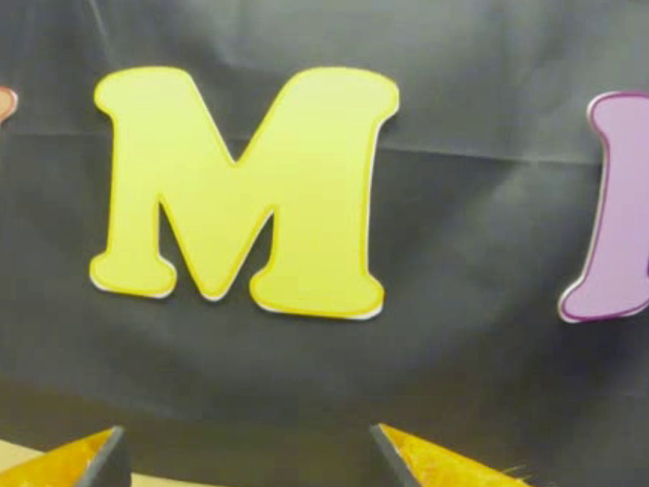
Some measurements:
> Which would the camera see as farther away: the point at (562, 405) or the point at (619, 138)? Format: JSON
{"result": "point at (562, 405)"}
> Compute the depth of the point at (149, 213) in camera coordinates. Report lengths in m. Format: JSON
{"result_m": 0.519}
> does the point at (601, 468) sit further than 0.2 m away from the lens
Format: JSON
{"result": true}
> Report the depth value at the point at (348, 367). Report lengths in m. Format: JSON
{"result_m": 0.545}
